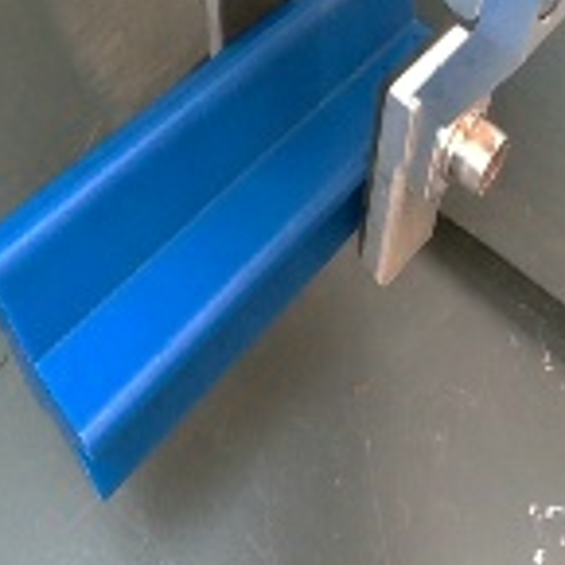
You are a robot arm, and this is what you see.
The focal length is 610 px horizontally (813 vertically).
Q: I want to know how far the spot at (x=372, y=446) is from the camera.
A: 159 mm.
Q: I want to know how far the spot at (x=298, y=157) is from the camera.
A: 144 mm.
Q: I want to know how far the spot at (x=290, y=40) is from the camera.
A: 145 mm.
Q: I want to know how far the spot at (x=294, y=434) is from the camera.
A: 161 mm.
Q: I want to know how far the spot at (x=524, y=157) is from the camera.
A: 172 mm.
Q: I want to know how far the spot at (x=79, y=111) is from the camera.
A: 188 mm.
